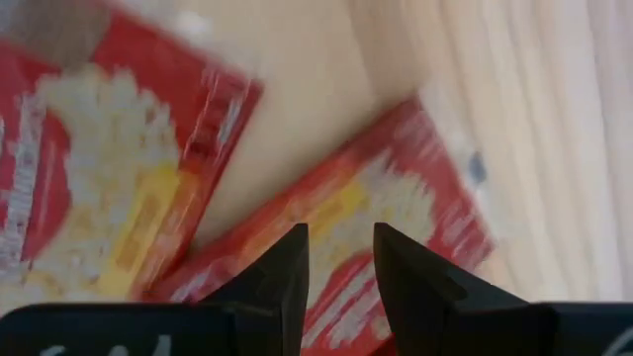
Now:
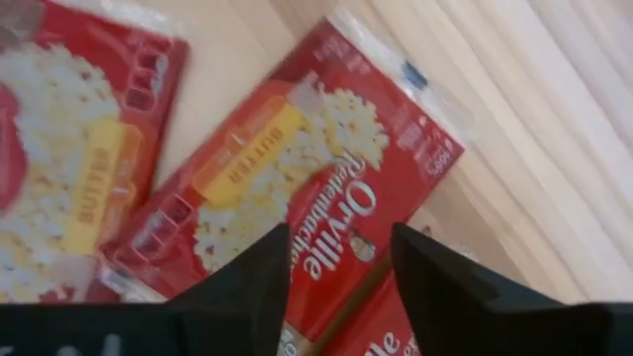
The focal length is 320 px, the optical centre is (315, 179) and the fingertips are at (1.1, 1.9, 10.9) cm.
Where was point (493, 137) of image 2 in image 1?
[522, 240]
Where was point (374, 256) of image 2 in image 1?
[388, 336]
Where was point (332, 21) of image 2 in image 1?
[422, 96]
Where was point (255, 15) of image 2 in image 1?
[342, 64]
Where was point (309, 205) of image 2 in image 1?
[350, 283]
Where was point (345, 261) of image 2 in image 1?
[363, 337]
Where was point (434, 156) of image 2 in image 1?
[470, 251]
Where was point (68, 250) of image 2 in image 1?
[102, 293]
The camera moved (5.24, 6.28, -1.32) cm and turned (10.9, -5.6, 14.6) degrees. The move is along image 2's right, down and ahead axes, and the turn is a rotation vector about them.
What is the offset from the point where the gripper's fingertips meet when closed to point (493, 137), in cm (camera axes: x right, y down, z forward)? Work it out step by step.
In image 1: (522, 240)
Lens distortion: small
Corrected for the turn = (522, 240) rotated by (-10.9, 5.6, -14.6) degrees = (598, 246)
Shift in y = 246 - 137 = 109 px
Pixels from centre = 246 - 179 = 67 px
Depth = (focal length * move down - pixels from centre * move ahead) / shift = (320 * 6.28 - 67 * (-1.32)) / 109 = (2009.6 - (-88.44)) / 109 = 2098.04 / 109 = 19.2 cm
Right of the camera = (x - centre x) * depth / focal length = (493 - 315) * 19.2 / 320 = 10.7 cm
Down from the camera = (y - centre y) * depth / focal length = (137 - 179) * 19.2 / 320 = -2.5 cm
From the fingertips = (right, down, depth) - fingertips = (10.7, -2.5, 19.2) - (1.1, 1.9, 10.9) = (9.6, -4.4, 8.3) cm
Between the fingers? no
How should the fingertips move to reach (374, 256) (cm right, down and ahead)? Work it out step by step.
In image 1: (388, 336)
Lens distortion: small
Corrected for the turn = (388, 336) rotated by (-10.9, 5.6, -14.6) degrees = (485, 394)
Shift in y = 394 - 256 = 138 px
Pixels from centre = 394 - 179 = 215 px
Depth = (focal length * move down - pixels from centre * move ahead) / shift = (320 * 6.28 - 215 * (-1.32)) / 138 = (2009.6 - (-283.8)) / 138 = 2293.4 / 138 = 16.6 cm
Right of the camera = (x - centre x) * depth / focal length = (374 - 315) * 16.6 / 320 = 3.1 cm
Down from the camera = (y - centre y) * depth / focal length = (256 - 179) * 16.6 / 320 = 4.0 cm
From the fingertips = (right, down, depth) - fingertips = (3.1, 4.0, 16.6) - (1.1, 1.9, 10.9) = (2.0, 2.1, 5.7) cm
Between the fingers? no
